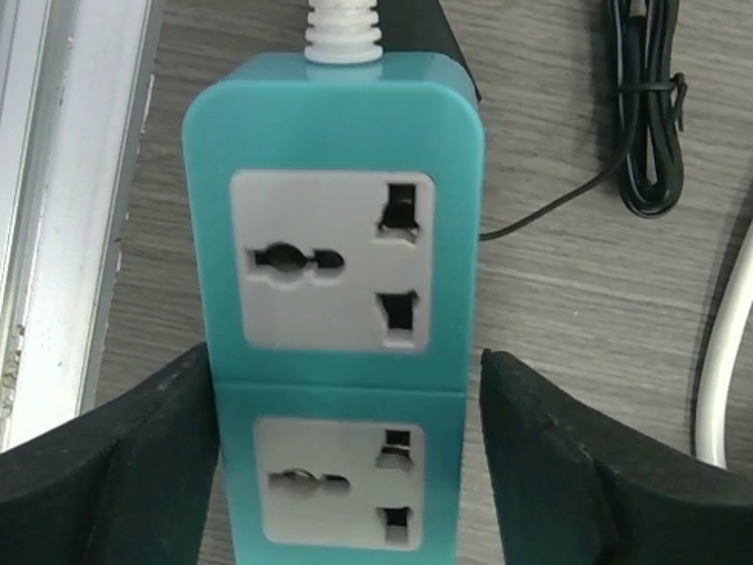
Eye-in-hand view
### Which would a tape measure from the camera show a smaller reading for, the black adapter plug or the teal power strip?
The teal power strip

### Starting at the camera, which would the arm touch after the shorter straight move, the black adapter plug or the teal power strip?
The teal power strip

